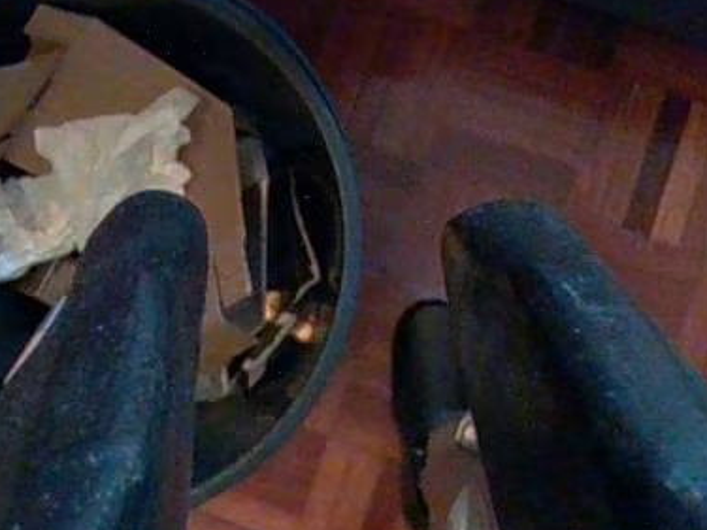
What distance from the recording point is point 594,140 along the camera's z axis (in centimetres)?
69.5

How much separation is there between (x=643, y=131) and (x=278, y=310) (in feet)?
1.30

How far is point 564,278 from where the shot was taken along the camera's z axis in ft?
0.26

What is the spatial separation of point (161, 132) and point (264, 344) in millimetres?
149

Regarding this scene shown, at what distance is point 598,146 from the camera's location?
696 millimetres

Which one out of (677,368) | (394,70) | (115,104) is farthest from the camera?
(394,70)

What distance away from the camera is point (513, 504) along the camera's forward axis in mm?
86

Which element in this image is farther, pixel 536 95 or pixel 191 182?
pixel 536 95

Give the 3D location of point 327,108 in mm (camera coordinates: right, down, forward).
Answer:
(-15, -84, 411)

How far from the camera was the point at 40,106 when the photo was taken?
1.588 ft

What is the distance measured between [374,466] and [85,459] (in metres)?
0.66

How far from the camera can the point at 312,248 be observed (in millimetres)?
486

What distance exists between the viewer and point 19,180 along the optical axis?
527mm

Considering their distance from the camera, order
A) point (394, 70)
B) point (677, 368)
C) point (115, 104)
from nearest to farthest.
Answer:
1. point (677, 368)
2. point (115, 104)
3. point (394, 70)

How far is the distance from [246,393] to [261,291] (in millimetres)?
65

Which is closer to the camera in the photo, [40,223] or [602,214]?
[40,223]

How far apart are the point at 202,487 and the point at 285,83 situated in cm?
23.2

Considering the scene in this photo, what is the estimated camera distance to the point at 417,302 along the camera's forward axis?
69.4 cm

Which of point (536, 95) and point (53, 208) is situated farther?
point (536, 95)

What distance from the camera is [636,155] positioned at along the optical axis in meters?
0.70

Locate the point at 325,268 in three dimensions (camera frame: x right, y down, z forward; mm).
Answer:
(-19, 2, 478)

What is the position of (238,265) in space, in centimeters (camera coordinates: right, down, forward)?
(-7.2, 0.0, 47.5)
